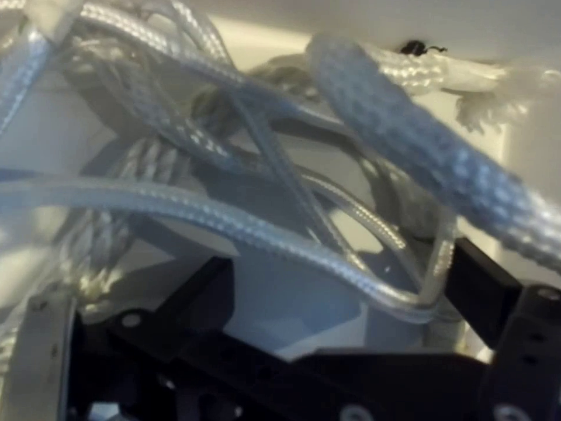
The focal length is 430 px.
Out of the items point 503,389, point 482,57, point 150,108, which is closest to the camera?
point 503,389

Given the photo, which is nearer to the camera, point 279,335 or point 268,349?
point 268,349

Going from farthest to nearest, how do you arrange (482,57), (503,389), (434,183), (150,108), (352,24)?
(482,57)
(352,24)
(150,108)
(434,183)
(503,389)

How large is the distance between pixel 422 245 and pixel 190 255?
0.10 meters

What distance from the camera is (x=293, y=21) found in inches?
6.35

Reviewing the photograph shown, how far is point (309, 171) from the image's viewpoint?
0.571ft

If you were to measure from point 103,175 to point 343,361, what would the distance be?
100mm

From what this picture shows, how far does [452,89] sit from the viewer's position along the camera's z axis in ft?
0.65

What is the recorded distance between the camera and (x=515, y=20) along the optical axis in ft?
0.55

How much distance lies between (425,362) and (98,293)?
10.5 cm

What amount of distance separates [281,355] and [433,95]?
0.15m

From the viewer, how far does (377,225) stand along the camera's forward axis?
180 millimetres

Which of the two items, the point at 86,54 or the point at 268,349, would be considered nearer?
the point at 268,349

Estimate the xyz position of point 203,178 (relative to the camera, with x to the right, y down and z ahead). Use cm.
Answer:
(-2.9, -1.2, 15.8)

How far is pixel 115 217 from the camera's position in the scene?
140 mm

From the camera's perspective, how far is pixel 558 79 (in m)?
0.19

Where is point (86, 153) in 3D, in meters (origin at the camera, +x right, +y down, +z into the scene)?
(-0.066, -0.019, 0.142)

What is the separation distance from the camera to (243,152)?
155mm

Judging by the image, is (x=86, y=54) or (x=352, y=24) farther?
(x=352, y=24)

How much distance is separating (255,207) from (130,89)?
0.06 m

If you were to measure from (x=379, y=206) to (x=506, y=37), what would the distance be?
8.4cm

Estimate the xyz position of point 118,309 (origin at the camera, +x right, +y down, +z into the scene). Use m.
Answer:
(-0.058, 0.035, 0.150)

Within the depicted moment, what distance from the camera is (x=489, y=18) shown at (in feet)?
0.54
